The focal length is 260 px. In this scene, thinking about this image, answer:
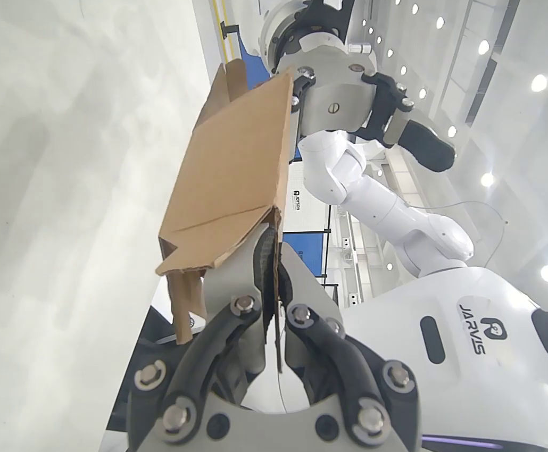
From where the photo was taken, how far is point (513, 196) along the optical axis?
11.656 feet

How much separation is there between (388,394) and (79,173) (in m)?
0.296

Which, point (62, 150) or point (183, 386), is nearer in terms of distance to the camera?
point (183, 386)

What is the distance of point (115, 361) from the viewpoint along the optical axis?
0.269m

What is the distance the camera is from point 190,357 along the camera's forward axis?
0.230 feet

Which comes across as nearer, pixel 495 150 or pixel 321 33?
pixel 321 33

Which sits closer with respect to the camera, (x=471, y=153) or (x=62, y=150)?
(x=62, y=150)

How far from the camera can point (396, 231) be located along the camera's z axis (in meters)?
0.551

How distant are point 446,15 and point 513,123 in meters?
2.426

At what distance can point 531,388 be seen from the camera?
0.922 feet

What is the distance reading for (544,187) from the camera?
10.163ft

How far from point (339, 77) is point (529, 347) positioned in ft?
1.384

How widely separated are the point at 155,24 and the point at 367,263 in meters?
5.546

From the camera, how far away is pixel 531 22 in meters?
3.012

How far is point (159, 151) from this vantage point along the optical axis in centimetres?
38.9

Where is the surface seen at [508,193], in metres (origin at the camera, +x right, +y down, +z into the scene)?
(3.464, -0.497, 3.624)

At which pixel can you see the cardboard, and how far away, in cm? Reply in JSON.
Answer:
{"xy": [237, 175], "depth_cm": 11.5}

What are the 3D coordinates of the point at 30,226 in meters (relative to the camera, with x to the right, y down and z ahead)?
(-0.190, -0.001, 0.188)
